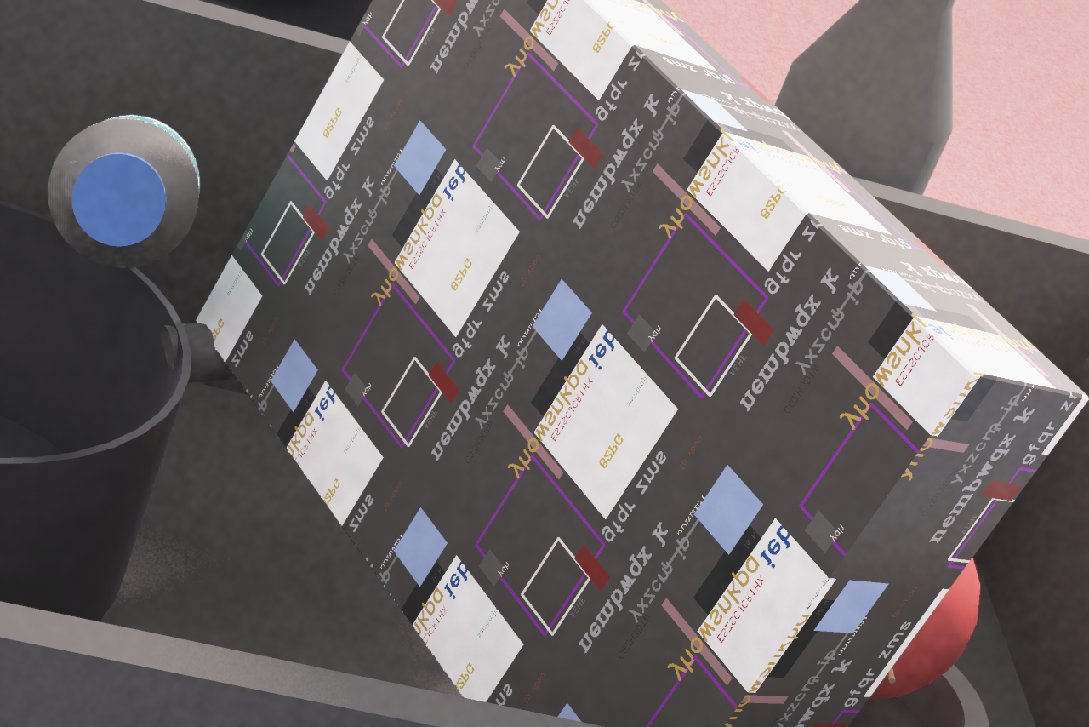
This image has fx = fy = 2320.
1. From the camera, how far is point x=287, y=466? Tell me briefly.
Around 969 mm.
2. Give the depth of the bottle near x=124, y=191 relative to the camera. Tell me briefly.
Somewhere near 754 mm.
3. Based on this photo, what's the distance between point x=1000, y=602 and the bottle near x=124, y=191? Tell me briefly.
479 mm
